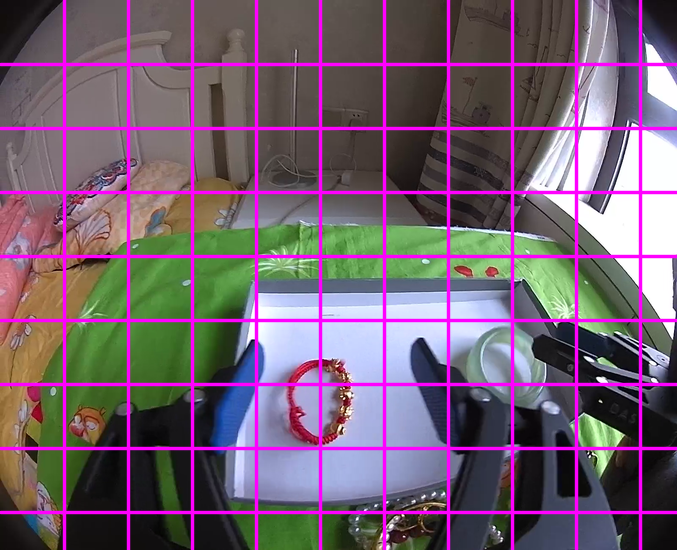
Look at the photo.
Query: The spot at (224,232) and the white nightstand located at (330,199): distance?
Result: About 47.3cm apart.
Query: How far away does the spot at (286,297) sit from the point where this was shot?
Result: About 23.0cm from the camera.
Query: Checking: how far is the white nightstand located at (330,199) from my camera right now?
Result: I'd say 74.6cm.
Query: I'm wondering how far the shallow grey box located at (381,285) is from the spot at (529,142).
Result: Somewhere around 52.4cm.
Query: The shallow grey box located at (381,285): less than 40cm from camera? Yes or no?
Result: yes
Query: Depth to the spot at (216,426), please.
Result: The spot at (216,426) sits about 6.0cm away.
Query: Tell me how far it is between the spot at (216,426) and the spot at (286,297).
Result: Best guess: 17.1cm.
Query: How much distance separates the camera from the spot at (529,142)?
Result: The depth is 40.6cm.
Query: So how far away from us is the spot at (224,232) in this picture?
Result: Looks like 32.5cm.
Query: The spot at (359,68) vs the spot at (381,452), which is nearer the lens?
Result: The spot at (381,452), it seems.
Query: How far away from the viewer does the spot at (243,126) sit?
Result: I'd estimate 74.7cm.
